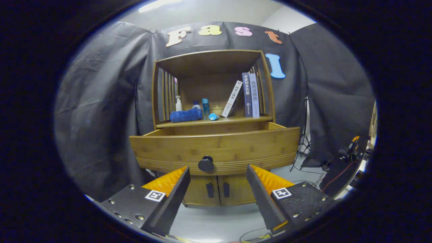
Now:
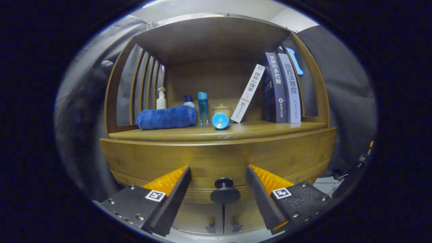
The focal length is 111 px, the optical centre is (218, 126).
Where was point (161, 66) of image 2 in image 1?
[175, 78]
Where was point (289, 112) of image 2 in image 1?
[252, 111]
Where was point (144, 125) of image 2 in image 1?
[175, 120]
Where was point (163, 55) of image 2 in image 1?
[175, 72]
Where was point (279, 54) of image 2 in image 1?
[249, 74]
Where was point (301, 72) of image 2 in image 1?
[282, 75]
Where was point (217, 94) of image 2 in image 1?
[214, 98]
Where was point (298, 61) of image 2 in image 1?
[279, 67]
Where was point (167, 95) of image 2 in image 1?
[181, 100]
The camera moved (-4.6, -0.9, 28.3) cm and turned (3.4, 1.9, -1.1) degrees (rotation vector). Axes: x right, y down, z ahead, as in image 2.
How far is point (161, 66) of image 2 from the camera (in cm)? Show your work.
In image 1: (175, 78)
Lens distortion: too large to triangulate
Depth by eye ≈ 43.1 cm
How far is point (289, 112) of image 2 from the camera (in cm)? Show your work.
In image 1: (252, 111)
Lens distortion: too large to triangulate
Depth by eye ≈ 26.2 cm
